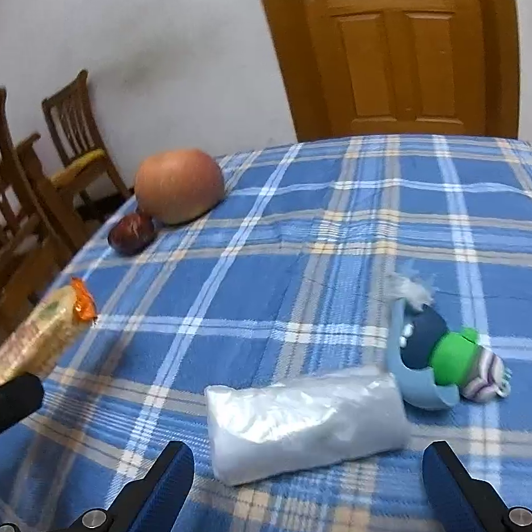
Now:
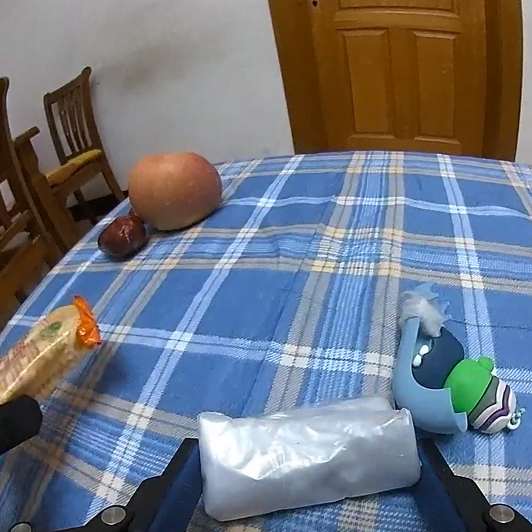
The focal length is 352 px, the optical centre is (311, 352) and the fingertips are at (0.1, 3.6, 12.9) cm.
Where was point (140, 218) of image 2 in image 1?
[147, 214]
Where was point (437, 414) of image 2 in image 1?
[422, 393]
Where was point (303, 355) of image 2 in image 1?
[306, 332]
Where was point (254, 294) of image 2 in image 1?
[258, 278]
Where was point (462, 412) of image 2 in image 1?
[451, 385]
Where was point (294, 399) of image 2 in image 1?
[298, 372]
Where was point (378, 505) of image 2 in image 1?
[377, 466]
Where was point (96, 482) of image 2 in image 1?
[116, 461]
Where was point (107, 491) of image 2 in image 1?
[127, 468]
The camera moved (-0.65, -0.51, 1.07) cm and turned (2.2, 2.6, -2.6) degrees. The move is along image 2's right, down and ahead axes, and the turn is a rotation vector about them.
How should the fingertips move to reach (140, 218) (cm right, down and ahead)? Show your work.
Same point in image 1: (147, 214)
Lens distortion: too large to triangulate
Estimated depth ≈ 24.5 cm
Right of the camera ≈ -13.8 cm
Down from the camera ≈ -10.8 cm
Offset = (right, down, depth) - fingertips = (-13.8, -10.8, 24.5) - (0.1, 3.6, 12.9) = (-13.9, -14.4, 11.6) cm
Between the fingers? no
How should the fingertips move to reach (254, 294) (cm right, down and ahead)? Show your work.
Same point in image 1: (258, 278)
Lens distortion: small
With the camera's turn undone = (258, 278) rotated by (-2.2, -2.6, 2.6) degrees = (245, 289)
Shift in x = 245 - 254 = -9 px, too small to triangulate
Estimated depth ≈ 19.1 cm
Right of the camera = (x - centre x) · depth / focal length = (254 - 311) · 19.1 / 352 = -3.1 cm
Down from the camera = (y - centre y) · depth / focal length = (294 - 352) · 19.1 / 352 = -3.1 cm
Offset = (right, down, depth) - fingertips = (-3.1, -3.1, 19.1) - (0.1, 3.6, 12.9) = (-3.2, -6.7, 6.2) cm
Between the fingers? no
